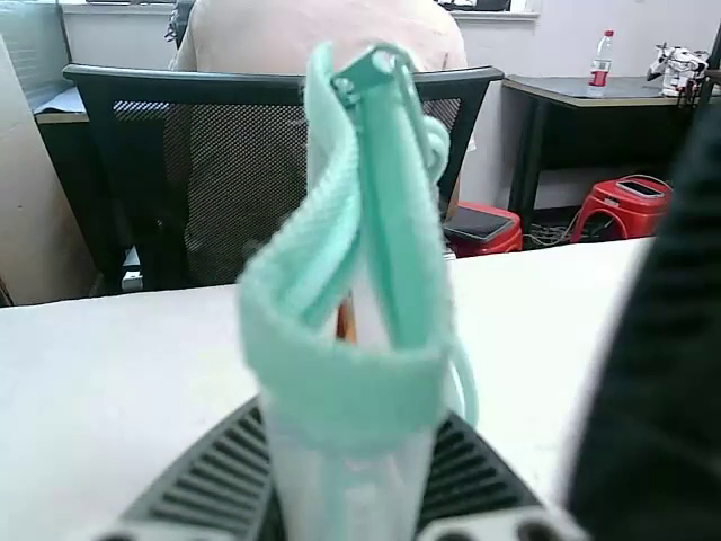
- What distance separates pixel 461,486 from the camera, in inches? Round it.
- 5 in
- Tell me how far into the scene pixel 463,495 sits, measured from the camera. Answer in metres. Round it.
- 0.12 m
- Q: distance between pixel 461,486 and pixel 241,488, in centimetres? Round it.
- 5 cm
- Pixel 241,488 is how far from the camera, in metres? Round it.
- 0.12 m
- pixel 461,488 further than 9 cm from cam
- Yes
